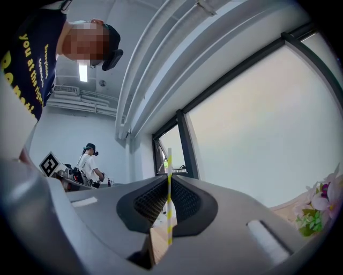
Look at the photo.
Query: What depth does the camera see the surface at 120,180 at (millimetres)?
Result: 1894 millimetres
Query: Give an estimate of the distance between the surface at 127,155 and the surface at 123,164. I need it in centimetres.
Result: 46.7 centimetres
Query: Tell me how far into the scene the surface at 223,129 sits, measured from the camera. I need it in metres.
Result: 0.723 metres
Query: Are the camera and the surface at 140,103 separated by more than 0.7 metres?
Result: yes
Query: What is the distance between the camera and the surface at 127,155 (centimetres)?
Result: 192.6 centimetres
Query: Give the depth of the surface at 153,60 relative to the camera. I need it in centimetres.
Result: 64.7 centimetres
